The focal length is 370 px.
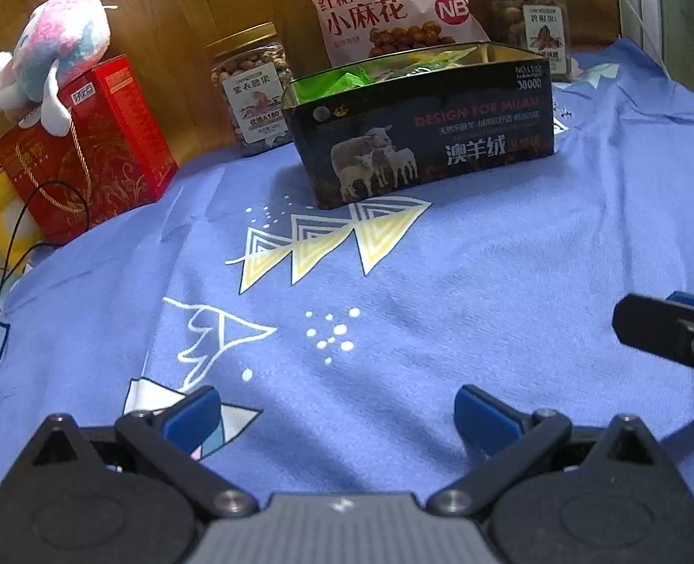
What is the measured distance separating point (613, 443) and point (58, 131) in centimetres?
50.0

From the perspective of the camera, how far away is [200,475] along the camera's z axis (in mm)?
63

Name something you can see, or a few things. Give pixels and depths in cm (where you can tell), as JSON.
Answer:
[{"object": "blue printed cloth", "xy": [508, 269], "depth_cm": 19.3}, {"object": "pastel plush toy", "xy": [51, 62]}, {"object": "cord handle", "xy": [87, 176]}]

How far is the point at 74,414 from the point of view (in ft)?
0.624

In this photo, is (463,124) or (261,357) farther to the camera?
(463,124)

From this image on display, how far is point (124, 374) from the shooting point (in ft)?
0.679

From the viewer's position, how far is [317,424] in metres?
0.156

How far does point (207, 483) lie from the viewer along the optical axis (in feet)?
0.200

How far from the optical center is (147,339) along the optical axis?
225 millimetres

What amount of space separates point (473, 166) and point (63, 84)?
1.476 ft

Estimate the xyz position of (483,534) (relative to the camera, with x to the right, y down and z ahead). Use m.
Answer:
(0.022, 0.040, 0.047)

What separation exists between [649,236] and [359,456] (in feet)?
0.705

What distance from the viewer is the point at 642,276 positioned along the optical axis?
0.162 metres

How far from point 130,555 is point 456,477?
0.123 metres

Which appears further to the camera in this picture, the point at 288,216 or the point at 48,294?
the point at 48,294

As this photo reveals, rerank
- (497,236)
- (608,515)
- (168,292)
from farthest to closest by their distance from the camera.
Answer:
(168,292) > (497,236) > (608,515)

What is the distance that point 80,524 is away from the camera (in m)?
0.040

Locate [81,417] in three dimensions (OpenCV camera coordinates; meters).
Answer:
(-0.175, 0.087, 0.187)
